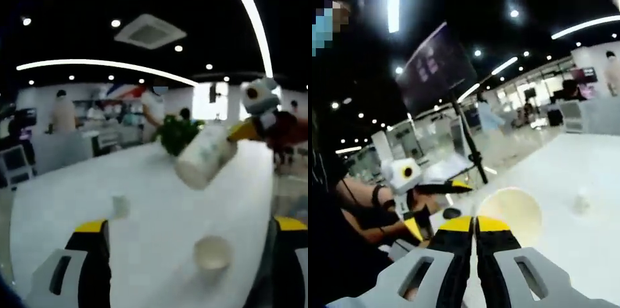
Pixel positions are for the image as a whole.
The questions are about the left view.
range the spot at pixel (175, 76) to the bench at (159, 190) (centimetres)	511.3
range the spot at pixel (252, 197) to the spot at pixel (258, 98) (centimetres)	42.7
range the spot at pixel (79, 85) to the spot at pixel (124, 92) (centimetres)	195.8
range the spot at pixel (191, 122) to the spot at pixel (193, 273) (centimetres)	79.1
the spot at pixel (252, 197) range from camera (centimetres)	45.7
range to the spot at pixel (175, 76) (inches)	184.5
